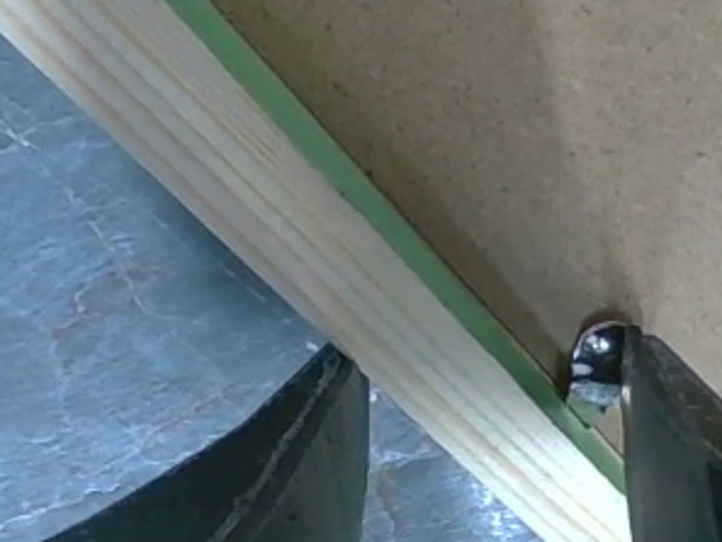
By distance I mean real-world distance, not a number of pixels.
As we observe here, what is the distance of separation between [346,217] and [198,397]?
56 millimetres

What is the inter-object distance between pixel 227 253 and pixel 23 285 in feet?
0.094

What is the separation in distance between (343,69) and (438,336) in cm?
3.9

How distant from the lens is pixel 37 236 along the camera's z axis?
0.488ft

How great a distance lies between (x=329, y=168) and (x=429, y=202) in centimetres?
1.5

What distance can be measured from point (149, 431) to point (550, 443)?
2.54 inches

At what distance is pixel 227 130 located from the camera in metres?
0.118

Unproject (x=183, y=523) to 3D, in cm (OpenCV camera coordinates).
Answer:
(-1.4, 2.0, 8.7)

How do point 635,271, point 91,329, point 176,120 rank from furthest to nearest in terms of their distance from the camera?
point 91,329 → point 635,271 → point 176,120

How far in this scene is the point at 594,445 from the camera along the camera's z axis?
0.521ft

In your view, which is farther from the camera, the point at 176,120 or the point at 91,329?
the point at 91,329

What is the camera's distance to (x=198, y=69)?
0.370 feet

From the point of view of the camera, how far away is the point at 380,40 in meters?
0.118

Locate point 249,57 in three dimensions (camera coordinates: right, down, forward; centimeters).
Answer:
(-1.2, -2.3, 11.7)

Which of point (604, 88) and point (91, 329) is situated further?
point (91, 329)

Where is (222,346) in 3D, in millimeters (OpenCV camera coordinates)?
(-20, 11, 163)

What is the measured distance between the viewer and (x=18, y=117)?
13.6 centimetres

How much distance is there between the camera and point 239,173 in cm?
12.1

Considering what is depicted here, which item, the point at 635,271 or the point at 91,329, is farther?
the point at 91,329

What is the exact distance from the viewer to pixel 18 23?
4.32 inches

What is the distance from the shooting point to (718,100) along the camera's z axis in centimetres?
12.2

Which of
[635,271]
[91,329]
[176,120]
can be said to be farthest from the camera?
[91,329]
